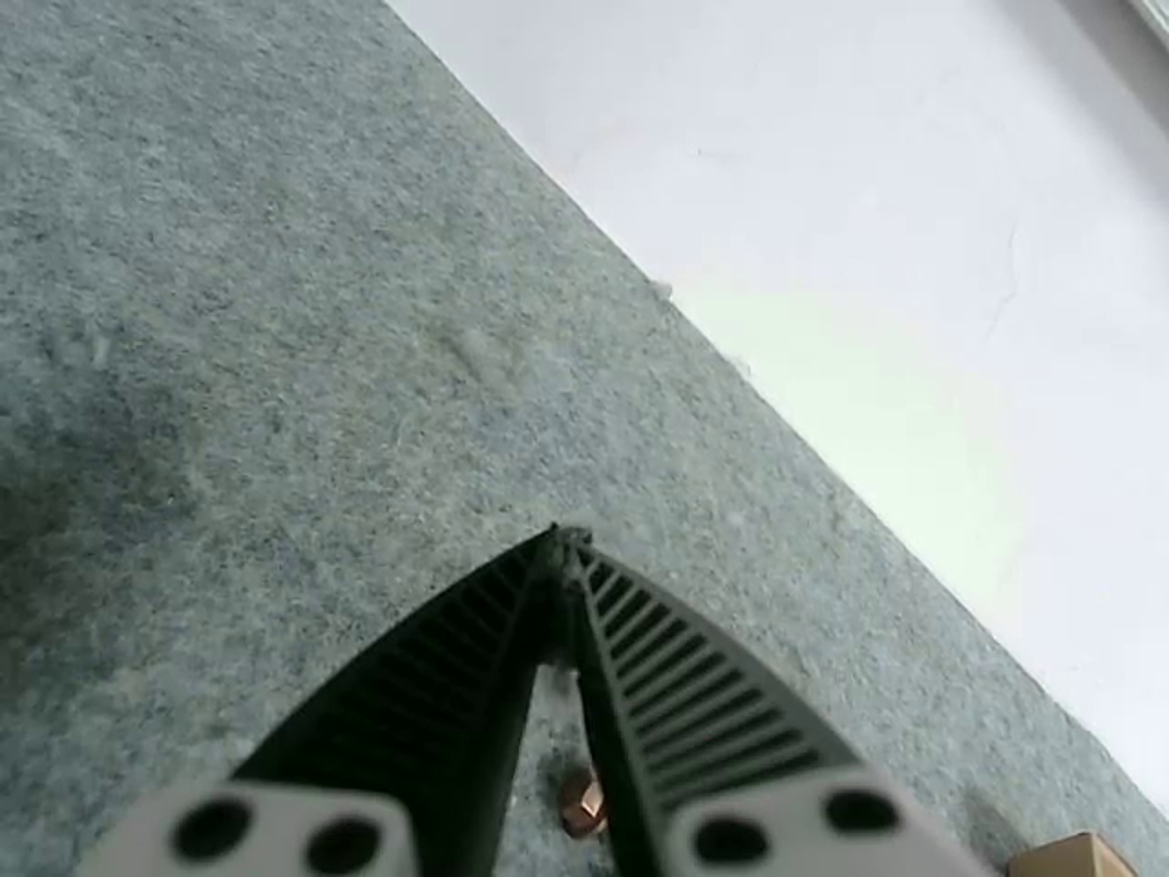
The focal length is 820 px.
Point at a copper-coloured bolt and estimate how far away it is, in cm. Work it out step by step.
Pixel: (581, 799)
Edges: (577, 768), (586, 835)
Span in pixels = √((586 − 577)² + (835 − 768)²) = 68 px
Real span ≈ 2.0 cm
Depth = focal length × real span / span in pixels = 820 × 2.0 / 68 = 24.1 cm
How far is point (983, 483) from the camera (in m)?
0.457
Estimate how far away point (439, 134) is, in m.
0.388
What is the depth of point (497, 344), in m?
0.329
